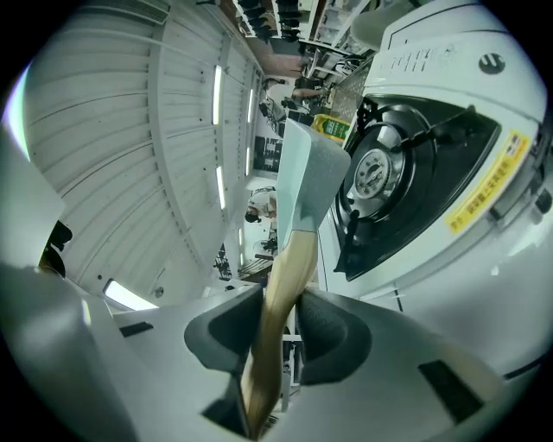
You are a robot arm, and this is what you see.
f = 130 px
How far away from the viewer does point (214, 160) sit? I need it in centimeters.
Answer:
346.0 cm
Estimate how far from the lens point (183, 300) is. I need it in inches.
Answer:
108.6 in
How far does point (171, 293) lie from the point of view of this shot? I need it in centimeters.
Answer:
228.2 cm
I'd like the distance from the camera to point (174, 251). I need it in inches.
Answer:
93.6 in
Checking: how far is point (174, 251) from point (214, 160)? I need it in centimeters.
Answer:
275.5 cm
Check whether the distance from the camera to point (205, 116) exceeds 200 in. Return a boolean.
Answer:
false
